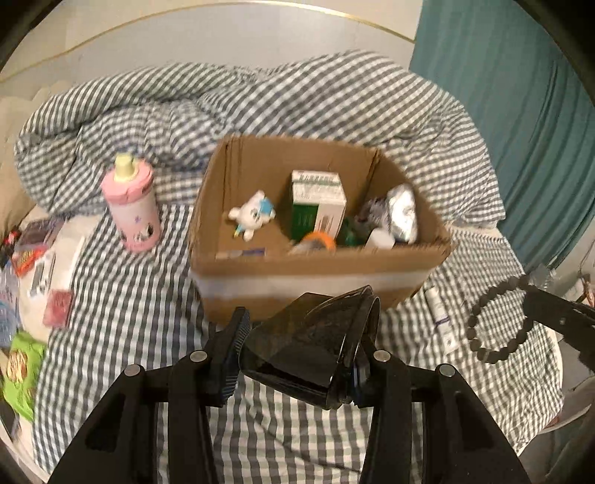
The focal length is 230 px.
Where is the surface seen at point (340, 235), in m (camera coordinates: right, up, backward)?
(0.080, 0.030, -0.353)

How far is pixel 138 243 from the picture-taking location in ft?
1.048

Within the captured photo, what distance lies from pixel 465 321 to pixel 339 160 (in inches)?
14.11

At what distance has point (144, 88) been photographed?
0.283 meters

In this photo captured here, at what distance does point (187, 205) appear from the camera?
1.281 ft

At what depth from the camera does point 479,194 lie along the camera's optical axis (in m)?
0.420

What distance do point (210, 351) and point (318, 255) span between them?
0.114 meters

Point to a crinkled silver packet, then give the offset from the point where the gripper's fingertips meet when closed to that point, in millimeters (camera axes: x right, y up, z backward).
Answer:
(402, 212), offset (143, 87, -131)

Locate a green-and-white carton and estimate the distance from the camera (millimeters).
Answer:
[318, 209], 318 millimeters

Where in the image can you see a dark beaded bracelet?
(498, 320)

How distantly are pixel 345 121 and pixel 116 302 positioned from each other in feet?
1.487

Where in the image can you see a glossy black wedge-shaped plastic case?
(309, 346)

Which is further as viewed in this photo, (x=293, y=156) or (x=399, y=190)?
(x=293, y=156)

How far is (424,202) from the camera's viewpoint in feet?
0.830

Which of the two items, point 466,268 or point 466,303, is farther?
point 466,268

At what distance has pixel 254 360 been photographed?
82 millimetres

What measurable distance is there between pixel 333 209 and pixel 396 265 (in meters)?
0.144

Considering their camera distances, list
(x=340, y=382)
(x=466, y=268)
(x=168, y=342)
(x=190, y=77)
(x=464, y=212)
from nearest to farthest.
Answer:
(x=340, y=382) → (x=168, y=342) → (x=190, y=77) → (x=466, y=268) → (x=464, y=212)

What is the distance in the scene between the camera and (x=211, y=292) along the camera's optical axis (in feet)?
0.614

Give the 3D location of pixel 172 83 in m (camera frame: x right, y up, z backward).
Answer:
(-0.230, 0.338, -0.316)

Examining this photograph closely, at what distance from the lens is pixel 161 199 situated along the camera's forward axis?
1.212 feet

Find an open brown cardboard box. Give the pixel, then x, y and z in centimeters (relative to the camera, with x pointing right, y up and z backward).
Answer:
(316, 264), at (2.2, -0.8, -18.0)

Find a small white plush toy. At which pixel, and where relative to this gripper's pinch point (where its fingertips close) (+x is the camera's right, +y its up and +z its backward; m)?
(253, 218), offset (-0.054, 0.090, -0.216)
